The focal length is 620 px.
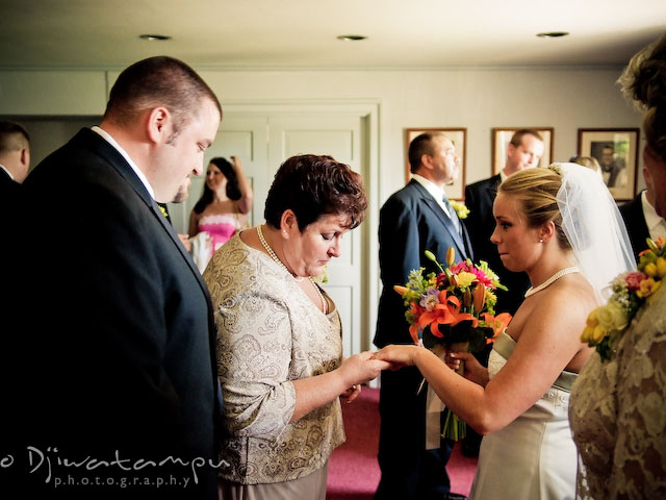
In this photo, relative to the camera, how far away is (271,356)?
164 centimetres

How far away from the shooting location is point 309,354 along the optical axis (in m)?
1.76

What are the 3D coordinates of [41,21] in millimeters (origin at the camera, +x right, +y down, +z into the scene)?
(-2236, -1750, 4758)

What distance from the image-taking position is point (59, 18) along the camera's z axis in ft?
15.3

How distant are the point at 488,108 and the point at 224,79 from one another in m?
2.77

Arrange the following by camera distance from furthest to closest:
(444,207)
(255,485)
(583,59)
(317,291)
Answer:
(583,59) → (444,207) → (317,291) → (255,485)

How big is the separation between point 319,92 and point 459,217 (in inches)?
114

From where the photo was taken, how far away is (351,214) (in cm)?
183

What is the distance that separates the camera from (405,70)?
6.44 metres

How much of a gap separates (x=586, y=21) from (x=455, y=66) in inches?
70.1

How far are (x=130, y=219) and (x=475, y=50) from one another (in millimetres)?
5148

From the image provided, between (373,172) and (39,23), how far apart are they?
332 centimetres

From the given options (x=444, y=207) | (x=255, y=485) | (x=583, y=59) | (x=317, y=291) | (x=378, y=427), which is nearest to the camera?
(x=255, y=485)

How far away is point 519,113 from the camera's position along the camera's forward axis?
6445mm

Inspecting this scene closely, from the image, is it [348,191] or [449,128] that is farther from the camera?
[449,128]

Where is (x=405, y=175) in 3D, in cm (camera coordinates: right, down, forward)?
(76, -78, 650)

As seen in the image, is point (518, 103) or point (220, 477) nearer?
point (220, 477)

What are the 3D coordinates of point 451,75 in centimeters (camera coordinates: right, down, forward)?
(122, -181, 643)

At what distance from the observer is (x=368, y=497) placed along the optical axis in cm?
386

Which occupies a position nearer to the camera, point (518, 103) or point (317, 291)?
point (317, 291)

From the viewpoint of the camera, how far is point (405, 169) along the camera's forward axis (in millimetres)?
6492

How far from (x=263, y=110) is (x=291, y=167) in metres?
4.99

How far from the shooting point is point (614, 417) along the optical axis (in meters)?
1.14
